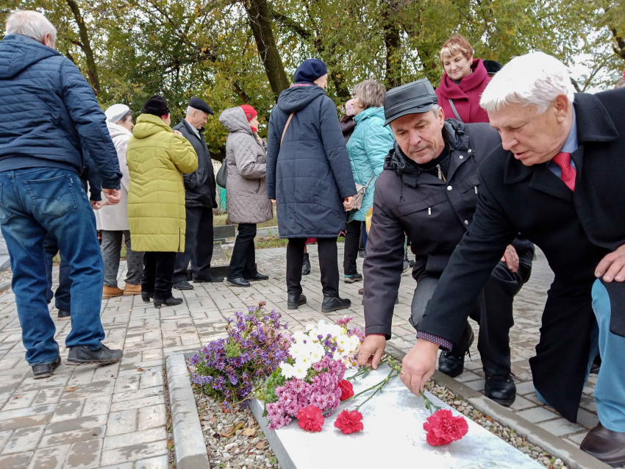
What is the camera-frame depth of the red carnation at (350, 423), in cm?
234.6
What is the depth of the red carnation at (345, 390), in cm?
268.2
